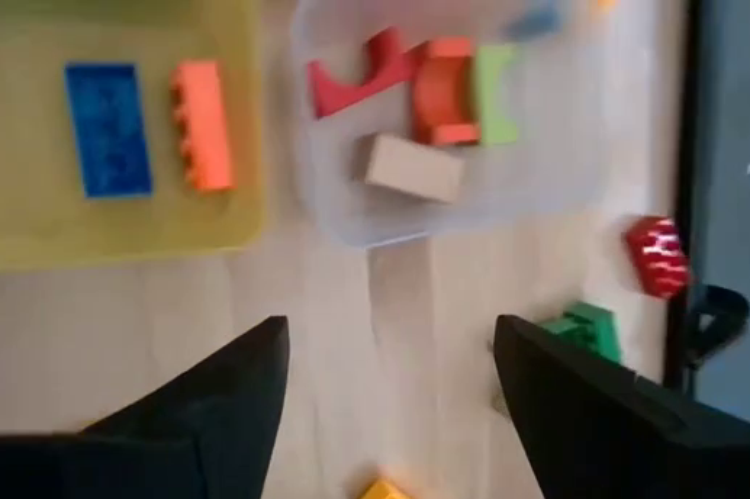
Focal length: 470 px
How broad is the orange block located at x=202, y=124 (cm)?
Roughly 2 centimetres

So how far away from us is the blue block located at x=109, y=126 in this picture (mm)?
Roughly 235 millimetres

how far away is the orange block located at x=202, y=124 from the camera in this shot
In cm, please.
Roughly 24 centimetres

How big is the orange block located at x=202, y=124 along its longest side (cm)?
Roughly 6 centimetres

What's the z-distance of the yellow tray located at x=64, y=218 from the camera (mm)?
Roughly 252 millimetres

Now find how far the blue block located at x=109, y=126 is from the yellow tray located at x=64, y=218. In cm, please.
Roughly 6 centimetres

